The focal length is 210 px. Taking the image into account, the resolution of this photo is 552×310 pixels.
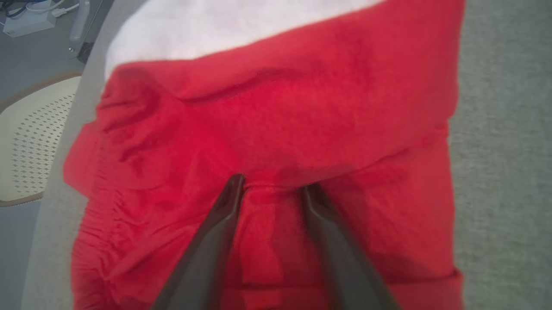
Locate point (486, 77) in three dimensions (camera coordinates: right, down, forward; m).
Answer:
(0.108, -0.045, 0.104)

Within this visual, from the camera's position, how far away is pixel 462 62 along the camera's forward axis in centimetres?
10.7

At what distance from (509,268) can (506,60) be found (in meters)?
0.104

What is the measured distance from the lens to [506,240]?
0.088 m

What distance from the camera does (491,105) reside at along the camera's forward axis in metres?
0.101

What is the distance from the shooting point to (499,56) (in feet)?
0.348

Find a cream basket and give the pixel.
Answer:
(26, 142)

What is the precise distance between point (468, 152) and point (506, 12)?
0.313 feet

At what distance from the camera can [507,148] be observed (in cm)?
9.6

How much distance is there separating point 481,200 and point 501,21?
107 millimetres

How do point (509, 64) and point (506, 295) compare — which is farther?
point (509, 64)

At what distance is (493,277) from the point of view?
0.086 m

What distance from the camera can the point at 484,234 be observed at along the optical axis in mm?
90

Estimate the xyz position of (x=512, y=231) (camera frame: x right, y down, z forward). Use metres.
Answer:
(0.104, 0.029, 0.089)

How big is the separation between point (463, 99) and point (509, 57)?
0.040 m

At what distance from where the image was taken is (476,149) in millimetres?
97
